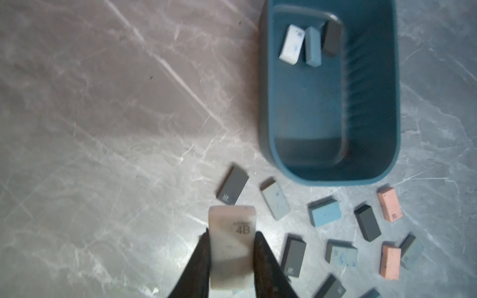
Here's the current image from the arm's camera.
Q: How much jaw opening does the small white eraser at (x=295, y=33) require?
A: It's about 2.6 centimetres across.
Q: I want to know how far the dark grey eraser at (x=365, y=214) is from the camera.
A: Looks like 25.1 centimetres.
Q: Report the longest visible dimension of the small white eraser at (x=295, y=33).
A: Approximately 4.9 centimetres.
